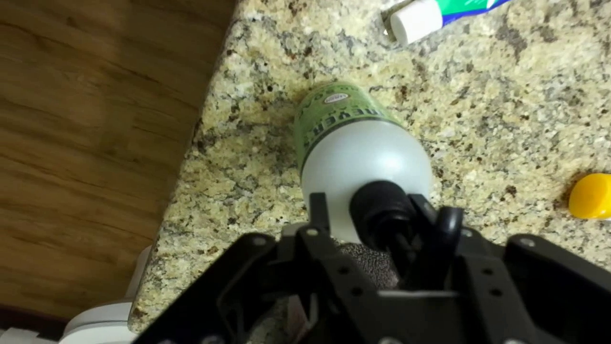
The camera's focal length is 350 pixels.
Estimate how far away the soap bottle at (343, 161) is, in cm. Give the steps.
Actual size ≈ 6.4 cm
Edges: (302, 189), (400, 124)
Size in the image = √((400 − 302)² + (189 − 124)²) = 118 px
Depth = focal length × actual size ÷ size in the image = 350 × 6.4 ÷ 118 = 19.0 cm
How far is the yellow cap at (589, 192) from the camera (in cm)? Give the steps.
Actual size ≈ 3.8 cm
Edges: (589, 174), (589, 218)
Size in the image = 218 − 174 = 44 px
Depth = focal length × actual size ÷ size in the image = 350 × 3.8 ÷ 44 = 30.2 cm
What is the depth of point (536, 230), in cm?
34.4
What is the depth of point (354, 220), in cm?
16.5
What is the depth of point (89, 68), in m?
1.100
